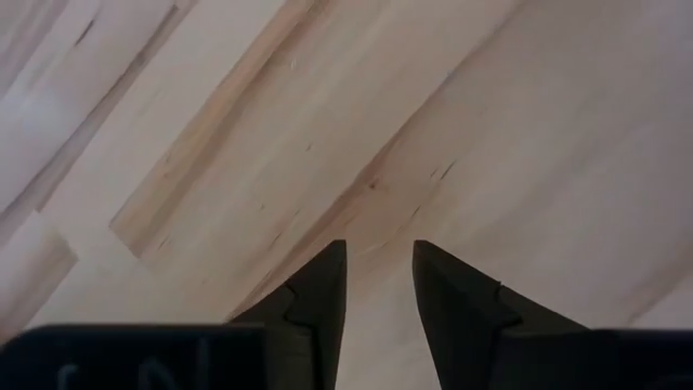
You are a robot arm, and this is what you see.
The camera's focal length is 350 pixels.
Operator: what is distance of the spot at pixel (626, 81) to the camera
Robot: 16.4 cm.
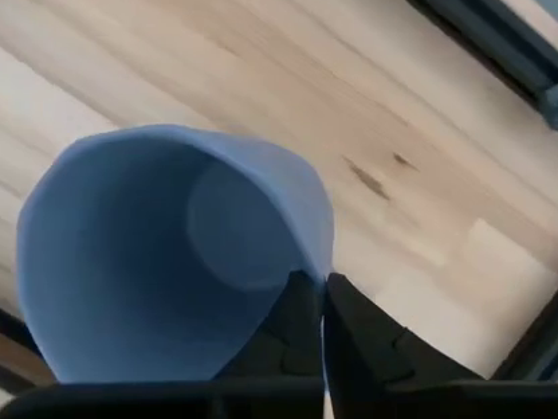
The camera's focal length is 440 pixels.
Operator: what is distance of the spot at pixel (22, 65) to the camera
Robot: 21.1 cm.
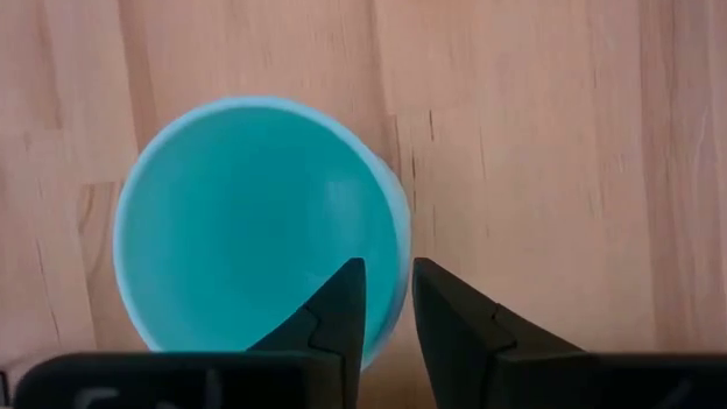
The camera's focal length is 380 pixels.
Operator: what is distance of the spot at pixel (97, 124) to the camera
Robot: 20.9 cm.
